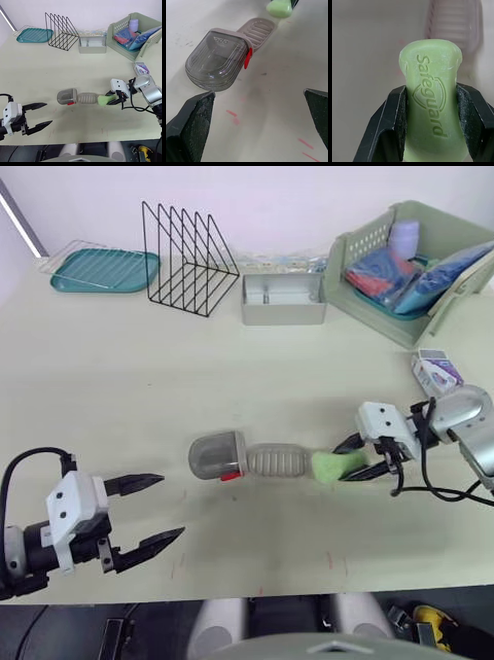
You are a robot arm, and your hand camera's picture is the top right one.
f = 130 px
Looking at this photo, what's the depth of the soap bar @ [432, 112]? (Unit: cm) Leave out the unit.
8.2
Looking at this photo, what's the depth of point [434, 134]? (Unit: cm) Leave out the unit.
7.9
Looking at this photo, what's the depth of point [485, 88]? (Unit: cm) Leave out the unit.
11.1
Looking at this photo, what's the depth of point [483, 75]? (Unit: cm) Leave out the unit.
11.9
